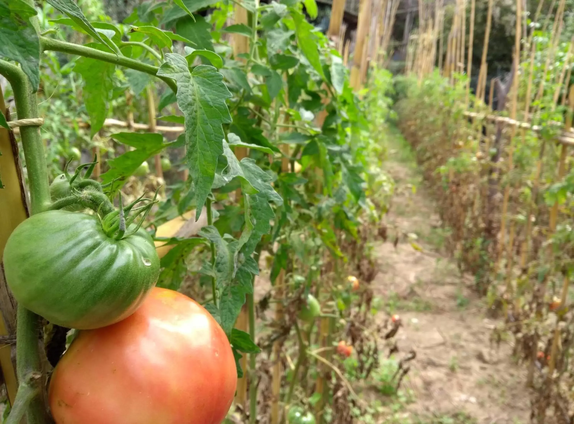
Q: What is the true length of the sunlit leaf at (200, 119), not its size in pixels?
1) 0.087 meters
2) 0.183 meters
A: 1
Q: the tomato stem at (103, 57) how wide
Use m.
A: 0.005 meters
